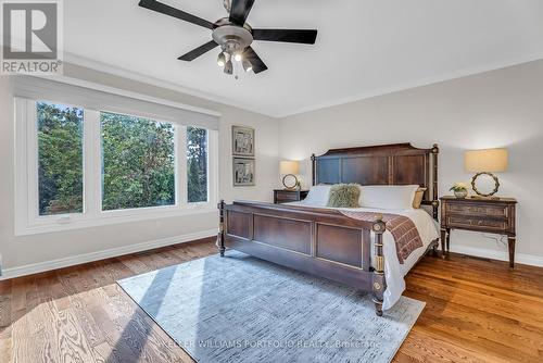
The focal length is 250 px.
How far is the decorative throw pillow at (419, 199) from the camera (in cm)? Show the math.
Edge pixels: (422, 187), (414, 208)
Actual size ≈ 33.3 cm
Size in pixels = √((422 - 414)² + (208 - 187)²) = 22 px
Depth = focal length · actual size / size in pixels = 250 · 33.3 / 22 = 378.4 cm
